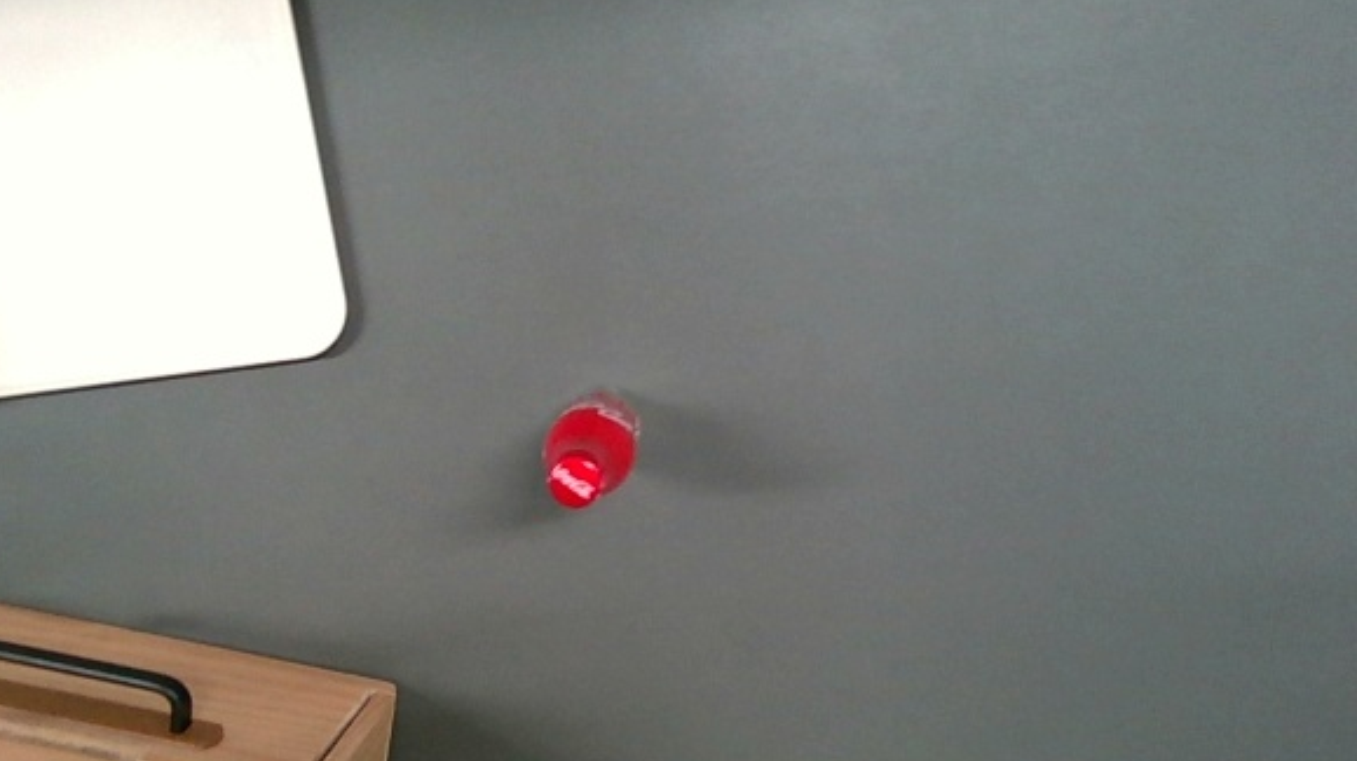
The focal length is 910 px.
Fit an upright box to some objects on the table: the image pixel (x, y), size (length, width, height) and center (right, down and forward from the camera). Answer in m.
red bottle: [591, 446], [0.049, 0.042, 0.158], [-0.048, 0.032, 0.530] m

